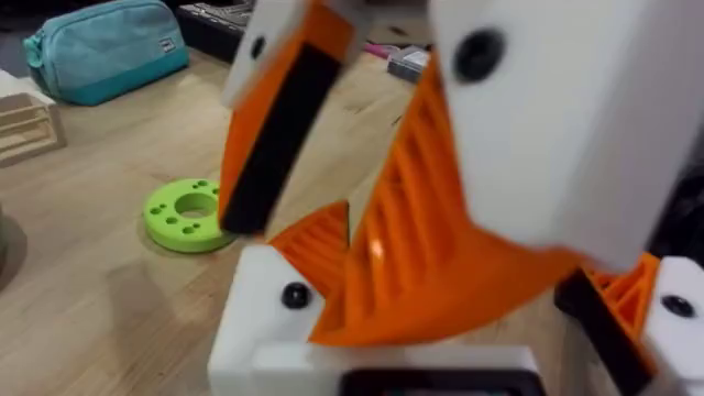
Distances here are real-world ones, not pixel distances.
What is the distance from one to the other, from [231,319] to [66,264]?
288 millimetres

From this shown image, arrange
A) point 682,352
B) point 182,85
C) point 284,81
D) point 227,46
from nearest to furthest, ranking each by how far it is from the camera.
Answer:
point 682,352
point 284,81
point 182,85
point 227,46

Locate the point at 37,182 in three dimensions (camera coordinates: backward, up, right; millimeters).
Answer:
(-385, 19, -299)

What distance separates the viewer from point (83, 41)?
0.487 metres

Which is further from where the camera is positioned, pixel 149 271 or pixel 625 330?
pixel 149 271

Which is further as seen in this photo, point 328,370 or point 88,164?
point 88,164

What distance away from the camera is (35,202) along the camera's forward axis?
0.364 meters

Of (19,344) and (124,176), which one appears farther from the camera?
(124,176)

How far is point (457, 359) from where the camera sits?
8.9cm

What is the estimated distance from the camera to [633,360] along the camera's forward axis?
0.306 ft

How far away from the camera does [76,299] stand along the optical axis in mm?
299

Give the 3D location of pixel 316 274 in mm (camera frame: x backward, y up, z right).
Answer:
(-126, -23, -10)

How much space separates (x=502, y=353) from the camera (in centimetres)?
9.2

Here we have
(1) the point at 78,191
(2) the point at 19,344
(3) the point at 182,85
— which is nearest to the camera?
(2) the point at 19,344

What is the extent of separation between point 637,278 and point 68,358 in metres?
0.318

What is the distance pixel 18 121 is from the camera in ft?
1.323

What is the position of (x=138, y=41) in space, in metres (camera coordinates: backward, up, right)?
(-0.555, 0.223, -0.292)

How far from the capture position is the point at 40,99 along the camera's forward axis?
403 millimetres

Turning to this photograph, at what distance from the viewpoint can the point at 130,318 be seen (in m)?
0.297

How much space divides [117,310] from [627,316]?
319mm

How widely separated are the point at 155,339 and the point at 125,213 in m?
0.143

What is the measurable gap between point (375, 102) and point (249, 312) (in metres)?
0.631
